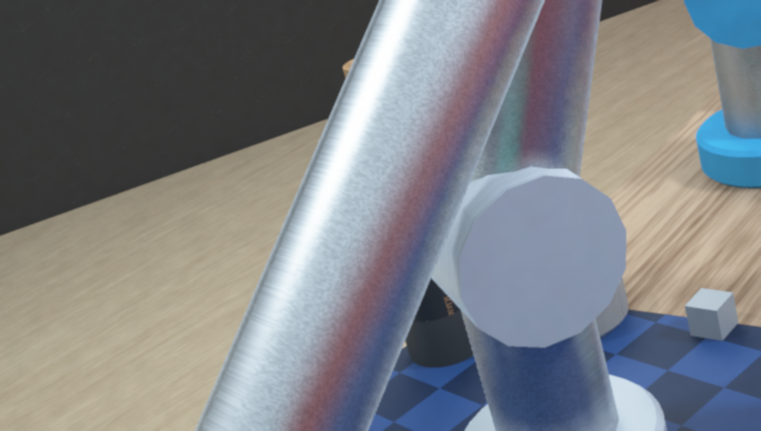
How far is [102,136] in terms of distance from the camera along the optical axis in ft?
14.278

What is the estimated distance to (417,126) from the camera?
1.770ft

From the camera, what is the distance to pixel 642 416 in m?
0.712

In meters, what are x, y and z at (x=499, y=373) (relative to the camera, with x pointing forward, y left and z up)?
(0.676, -0.066, -0.088)

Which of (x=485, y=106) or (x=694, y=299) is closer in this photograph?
(x=485, y=106)

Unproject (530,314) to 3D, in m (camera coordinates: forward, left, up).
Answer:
(0.632, -0.078, -0.052)

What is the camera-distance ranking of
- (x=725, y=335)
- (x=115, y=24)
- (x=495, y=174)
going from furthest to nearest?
(x=115, y=24) → (x=725, y=335) → (x=495, y=174)

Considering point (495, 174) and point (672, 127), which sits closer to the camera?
point (495, 174)

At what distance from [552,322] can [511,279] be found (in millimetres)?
37

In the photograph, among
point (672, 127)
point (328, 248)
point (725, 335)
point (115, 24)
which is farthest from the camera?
point (115, 24)

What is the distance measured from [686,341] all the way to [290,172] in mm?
3350

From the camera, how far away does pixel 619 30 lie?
178.13 inches

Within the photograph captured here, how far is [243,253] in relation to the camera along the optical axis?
11.874 feet

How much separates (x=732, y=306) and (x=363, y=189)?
39.1 cm

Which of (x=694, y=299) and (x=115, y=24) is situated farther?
(x=115, y=24)

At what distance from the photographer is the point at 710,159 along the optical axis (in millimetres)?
1026

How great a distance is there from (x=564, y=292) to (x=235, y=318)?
2664 millimetres

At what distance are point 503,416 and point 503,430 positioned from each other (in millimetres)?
13

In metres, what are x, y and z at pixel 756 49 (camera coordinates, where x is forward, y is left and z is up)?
(0.974, -0.302, 0.133)

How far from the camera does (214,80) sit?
4.387 metres

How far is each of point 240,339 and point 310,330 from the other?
0.038m

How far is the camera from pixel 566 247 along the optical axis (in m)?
0.625

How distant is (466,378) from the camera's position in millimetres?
868
